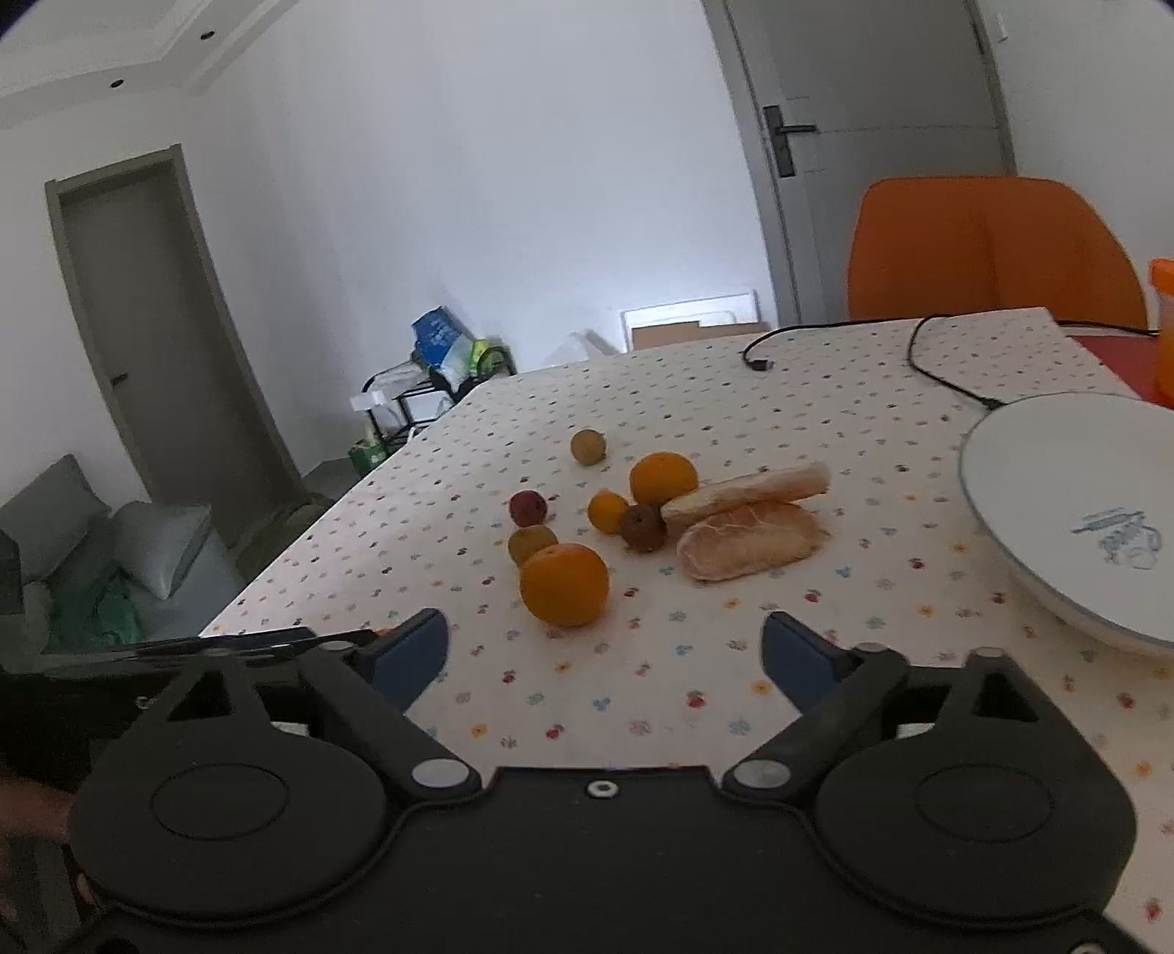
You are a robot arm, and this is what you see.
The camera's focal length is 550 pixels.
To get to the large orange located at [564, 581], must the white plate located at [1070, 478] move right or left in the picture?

Left.

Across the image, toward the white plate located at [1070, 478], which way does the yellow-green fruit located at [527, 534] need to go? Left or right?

Right.

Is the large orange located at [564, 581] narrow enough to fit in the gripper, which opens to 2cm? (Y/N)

N.

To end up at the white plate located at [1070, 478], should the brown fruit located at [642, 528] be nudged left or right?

Right.

